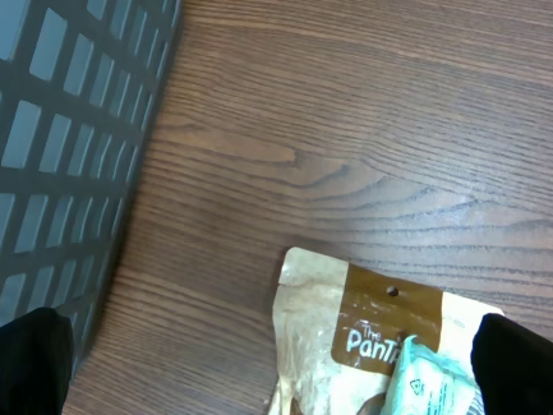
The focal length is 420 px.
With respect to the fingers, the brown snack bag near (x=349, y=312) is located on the right.
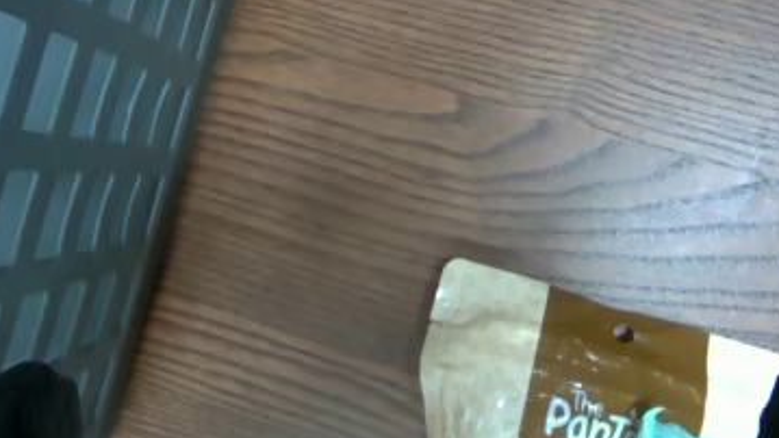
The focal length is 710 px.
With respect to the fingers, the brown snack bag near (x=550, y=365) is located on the right.
